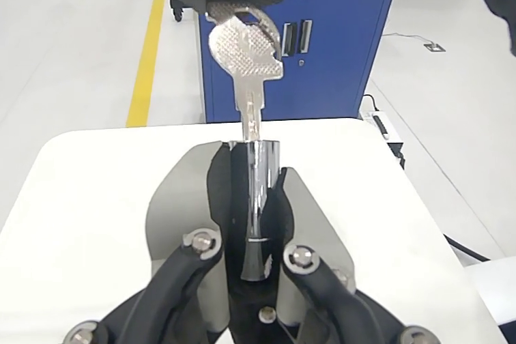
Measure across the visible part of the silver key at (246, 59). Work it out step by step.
True size: about 4.5 cm
Endpoints: (240, 5), (255, 140)
Apparent size = sqrt((255 - 240)^2 + (140 - 5)^2) = 136 px
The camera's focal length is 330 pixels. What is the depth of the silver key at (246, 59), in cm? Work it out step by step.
Depth = focal length * true size / apparent size = 330 * 4.5 / 136 = 10.9 cm
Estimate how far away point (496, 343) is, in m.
0.344
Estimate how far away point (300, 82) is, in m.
1.182
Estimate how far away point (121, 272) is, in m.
0.395
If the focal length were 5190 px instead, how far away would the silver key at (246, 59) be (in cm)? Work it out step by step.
Depth = focal length * true size / apparent size = 5190 * 4.5 / 136 = 171.7 cm
